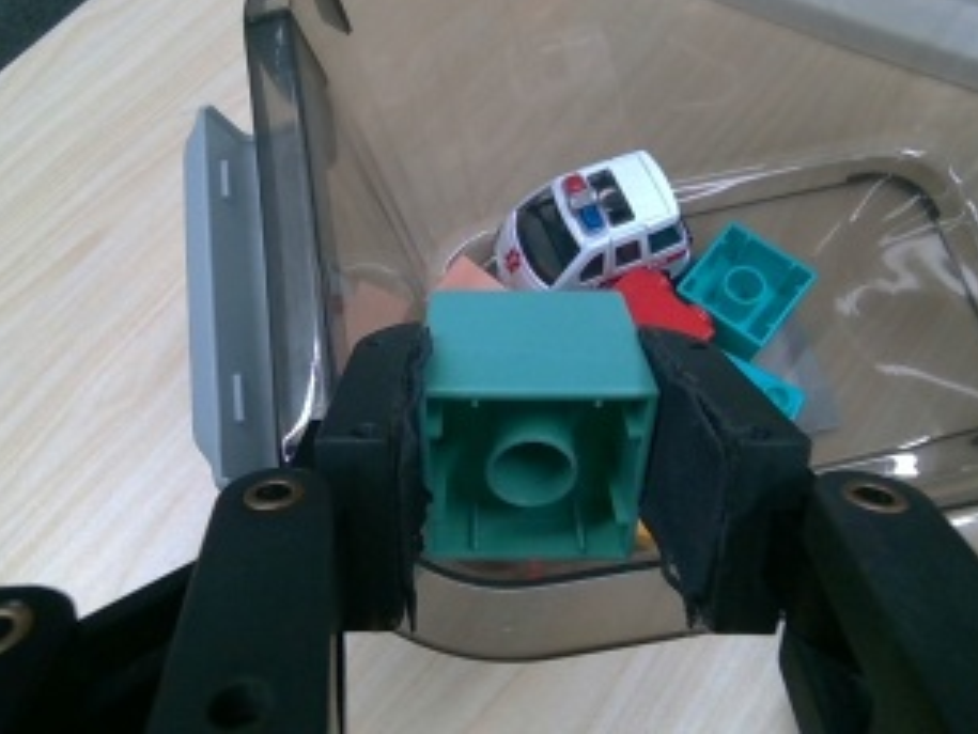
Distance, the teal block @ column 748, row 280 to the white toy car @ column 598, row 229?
~5.4 cm
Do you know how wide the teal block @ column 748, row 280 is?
~3.2 cm
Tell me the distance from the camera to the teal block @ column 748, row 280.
~22.5 cm
